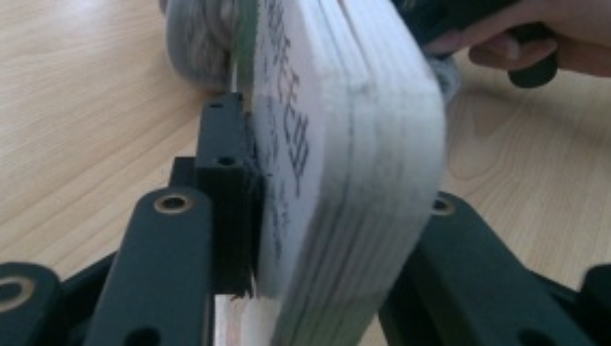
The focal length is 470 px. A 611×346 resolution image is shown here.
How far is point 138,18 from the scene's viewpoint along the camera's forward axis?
29.9cm

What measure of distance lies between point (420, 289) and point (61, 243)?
5.74 inches

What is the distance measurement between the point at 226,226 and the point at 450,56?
0.181 meters

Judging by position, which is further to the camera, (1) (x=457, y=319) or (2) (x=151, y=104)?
(2) (x=151, y=104)

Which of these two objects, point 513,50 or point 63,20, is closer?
point 513,50

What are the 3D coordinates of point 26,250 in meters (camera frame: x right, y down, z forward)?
(-0.103, 0.029, 0.163)

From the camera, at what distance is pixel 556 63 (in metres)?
0.264

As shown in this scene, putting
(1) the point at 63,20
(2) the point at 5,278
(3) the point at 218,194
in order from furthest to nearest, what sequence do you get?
(1) the point at 63,20 > (3) the point at 218,194 > (2) the point at 5,278

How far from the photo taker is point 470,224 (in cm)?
7.9

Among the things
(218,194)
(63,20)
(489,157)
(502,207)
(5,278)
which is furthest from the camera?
(63,20)

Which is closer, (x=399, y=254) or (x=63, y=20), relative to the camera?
(x=399, y=254)

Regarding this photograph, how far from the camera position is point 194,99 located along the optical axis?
0.244 metres

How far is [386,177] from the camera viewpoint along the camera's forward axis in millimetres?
52

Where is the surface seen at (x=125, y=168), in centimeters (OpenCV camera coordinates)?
(-8.0, -0.2, 20.0)

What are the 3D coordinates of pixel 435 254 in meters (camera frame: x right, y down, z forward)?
(0.018, 0.012, 0.070)

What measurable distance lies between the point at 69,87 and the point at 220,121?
0.580 feet

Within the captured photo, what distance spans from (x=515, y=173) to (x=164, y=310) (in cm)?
22.4

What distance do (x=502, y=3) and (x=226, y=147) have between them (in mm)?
163

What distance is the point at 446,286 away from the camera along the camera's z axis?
6.4cm

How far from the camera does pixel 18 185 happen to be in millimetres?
183

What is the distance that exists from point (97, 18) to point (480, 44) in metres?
0.235

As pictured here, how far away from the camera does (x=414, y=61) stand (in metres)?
0.054

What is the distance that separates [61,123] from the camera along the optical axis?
214 millimetres
